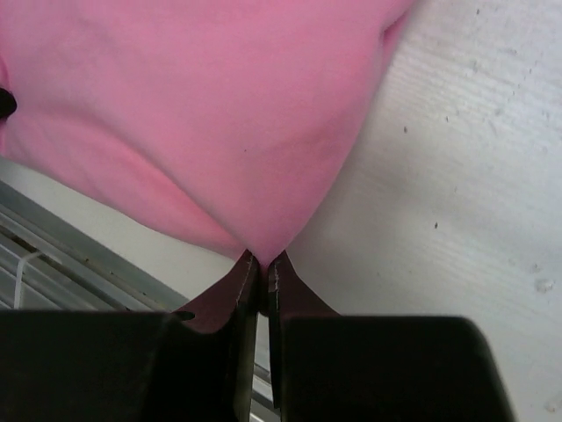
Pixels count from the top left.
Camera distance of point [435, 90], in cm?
About 13.9 centimetres
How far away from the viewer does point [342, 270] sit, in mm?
About 167 millimetres
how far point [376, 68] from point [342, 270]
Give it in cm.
About 9.1 centimetres
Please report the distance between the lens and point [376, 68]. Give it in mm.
About 138 millimetres
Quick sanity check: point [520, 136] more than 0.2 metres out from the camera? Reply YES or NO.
NO
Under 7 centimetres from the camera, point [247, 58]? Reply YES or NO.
NO
